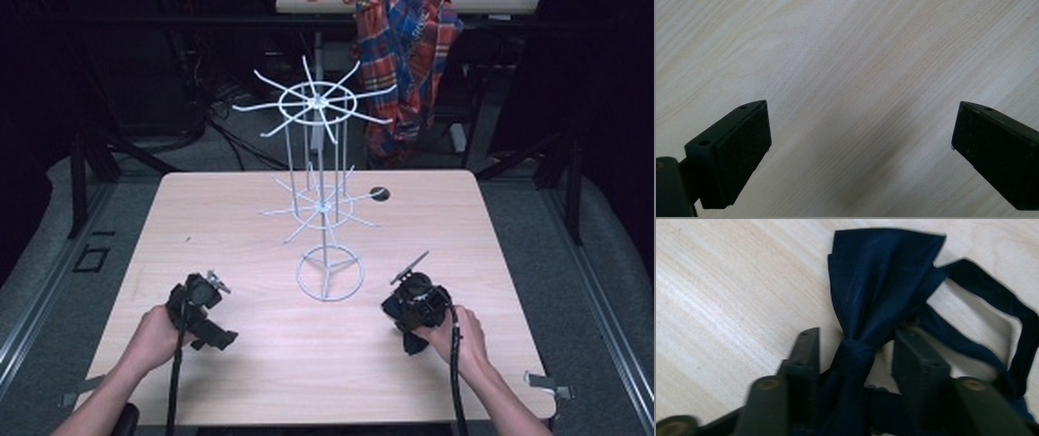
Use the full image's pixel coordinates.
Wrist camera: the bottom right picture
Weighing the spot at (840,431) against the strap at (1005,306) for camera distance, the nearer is the spot at (840,431).
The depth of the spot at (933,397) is 7 centimeters.
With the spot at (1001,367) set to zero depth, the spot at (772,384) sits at -4 centimeters.
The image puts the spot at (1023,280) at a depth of 12 centimeters.
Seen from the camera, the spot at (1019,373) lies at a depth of 11 centimeters.
